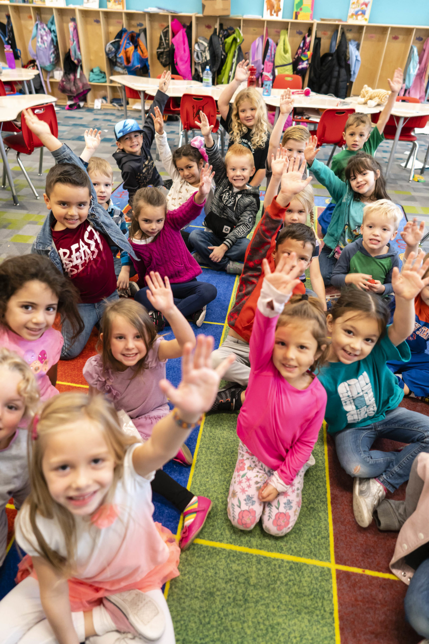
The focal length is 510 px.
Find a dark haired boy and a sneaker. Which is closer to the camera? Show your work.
Dark haired boy: pixel (76, 234), depth ≈ 178.0 cm
Sneaker: pixel (195, 523), depth ≈ 133.4 cm
Comparison: 133.4 < 178.0
Closer to the camera: sneaker
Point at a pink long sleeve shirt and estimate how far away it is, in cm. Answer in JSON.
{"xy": [278, 409], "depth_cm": 132.1}
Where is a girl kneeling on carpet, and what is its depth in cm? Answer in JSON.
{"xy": [280, 405], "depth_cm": 131.9}
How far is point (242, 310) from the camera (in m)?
1.722
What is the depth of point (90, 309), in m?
1.967
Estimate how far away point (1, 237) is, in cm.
265.4
